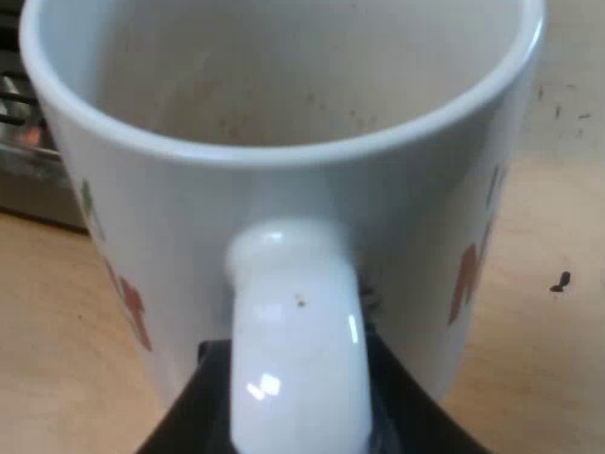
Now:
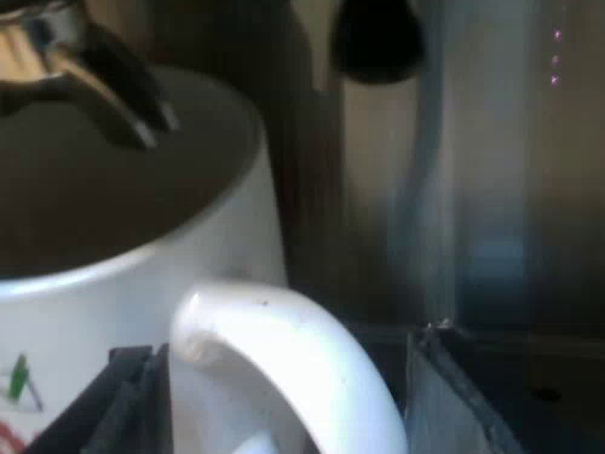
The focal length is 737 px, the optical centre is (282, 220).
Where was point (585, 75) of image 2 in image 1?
out of view
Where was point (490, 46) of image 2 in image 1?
out of view
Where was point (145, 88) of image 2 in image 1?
out of view
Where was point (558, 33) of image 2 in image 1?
out of view
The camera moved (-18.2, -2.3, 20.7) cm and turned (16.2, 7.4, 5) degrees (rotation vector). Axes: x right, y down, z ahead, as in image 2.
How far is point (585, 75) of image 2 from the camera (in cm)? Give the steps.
Match in image 1: out of view, so can't triangulate
Estimated depth: about 17.6 cm
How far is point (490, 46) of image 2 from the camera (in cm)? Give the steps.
Match in image 1: out of view, so can't triangulate
Estimated depth: about 17.6 cm
